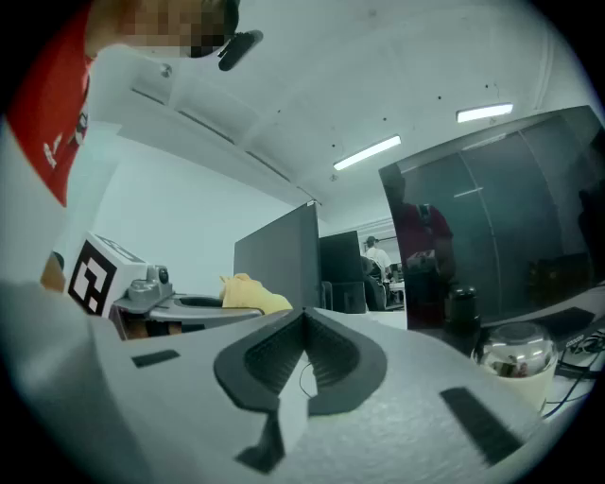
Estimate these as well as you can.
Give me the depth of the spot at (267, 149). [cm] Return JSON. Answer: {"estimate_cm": 270.3}
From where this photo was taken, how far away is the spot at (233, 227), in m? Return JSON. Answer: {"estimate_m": 1.981}
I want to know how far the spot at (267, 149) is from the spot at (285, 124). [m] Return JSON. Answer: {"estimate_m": 0.735}
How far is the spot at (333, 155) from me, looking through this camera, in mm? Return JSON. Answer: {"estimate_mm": 2824}
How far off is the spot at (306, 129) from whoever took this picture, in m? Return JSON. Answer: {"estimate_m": 2.268}
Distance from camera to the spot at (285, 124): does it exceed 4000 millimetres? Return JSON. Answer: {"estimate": false}
